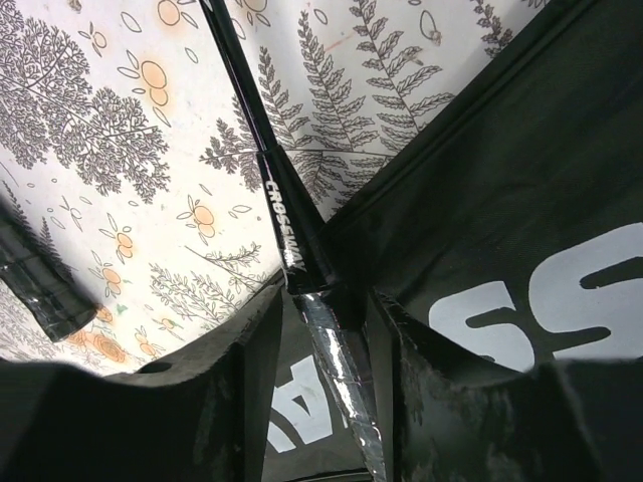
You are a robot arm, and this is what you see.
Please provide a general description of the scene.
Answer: A slender black shaft with a glossy wrapped handle lies diagonally across a pale surface printed with plants and a black bag bearing large white lettering. Part of another black, cylindrical object is visible at the left edge. The dark fingers of a gripper appear at the bottom of the photo.
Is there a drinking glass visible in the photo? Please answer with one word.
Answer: No
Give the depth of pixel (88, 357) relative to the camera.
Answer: 0.303 m
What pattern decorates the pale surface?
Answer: It is printed with dark fern-like leaves and branches, along with small orange fruits.
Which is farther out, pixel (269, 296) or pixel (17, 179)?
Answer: pixel (17, 179)
